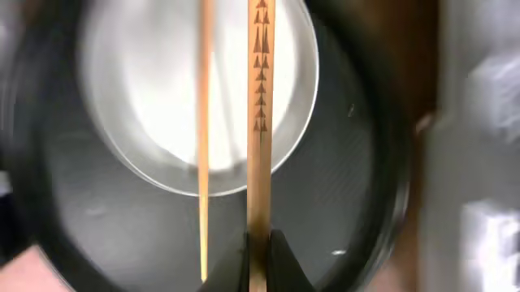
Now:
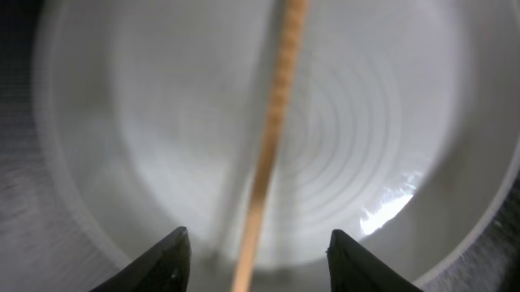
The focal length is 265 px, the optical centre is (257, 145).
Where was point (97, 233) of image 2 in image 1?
[124, 166]
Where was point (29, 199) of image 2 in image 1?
[88, 150]
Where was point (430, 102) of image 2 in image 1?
[283, 47]
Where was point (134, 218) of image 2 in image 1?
[141, 150]
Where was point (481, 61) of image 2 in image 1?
[293, 17]
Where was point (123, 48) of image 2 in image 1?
[127, 53]
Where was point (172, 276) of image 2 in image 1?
on the gripper
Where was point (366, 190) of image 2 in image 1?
hidden
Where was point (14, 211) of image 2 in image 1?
[81, 159]
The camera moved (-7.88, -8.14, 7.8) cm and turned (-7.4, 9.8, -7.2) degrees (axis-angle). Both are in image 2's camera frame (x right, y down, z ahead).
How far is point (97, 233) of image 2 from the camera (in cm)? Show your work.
Same point in image 1: (124, 166)
Lens distortion: small
Without the rotation = (124, 166) rotated by (7.4, -9.8, 7.2) degrees = (61, 110)
Disparity in y = 110 − 233 = -123 px
Pixels from centre = 110 − 145 = -35 px
Depth = (focal length × move down − pixels from centre × move ahead) / disparity = (265 × (-8.14) − (-35) × 7.8) / (-123) = (-2157.1 − (-273)) / (-123) = -1884.1 / (-123) = 15.3 cm
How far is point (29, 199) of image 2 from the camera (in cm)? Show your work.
Same point in image 1: (88, 150)
Lens distortion: small
Without the rotation = (88, 150) rotated by (7.4, -9.8, 7.2) degrees = (16, 86)
Disparity in y = 86 − 199 = -113 px
Pixels from centre = 86 − 145 = -59 px
Depth = (focal length × move down − pixels from centre × move ahead) / disparity = (265 × (-8.14) − (-59) × 7.8) / (-113) = (-2157.1 − (-460.2)) / (-113) = -1696.9 / (-113) = 15.0 cm
